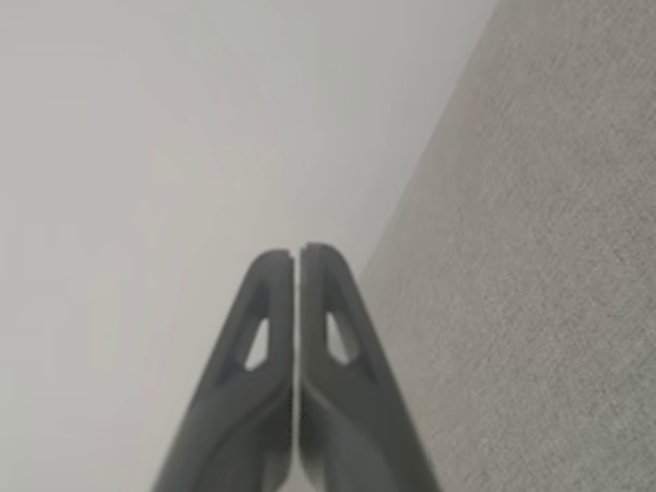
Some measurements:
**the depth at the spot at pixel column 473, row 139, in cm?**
38.1 centimetres

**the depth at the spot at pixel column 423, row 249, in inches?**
16.3 inches

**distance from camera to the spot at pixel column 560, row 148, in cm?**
29.5 centimetres

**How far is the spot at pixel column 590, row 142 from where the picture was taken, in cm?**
27.6 centimetres

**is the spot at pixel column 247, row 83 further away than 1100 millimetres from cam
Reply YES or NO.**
NO

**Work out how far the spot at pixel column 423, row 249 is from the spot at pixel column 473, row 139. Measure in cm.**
6.8 centimetres

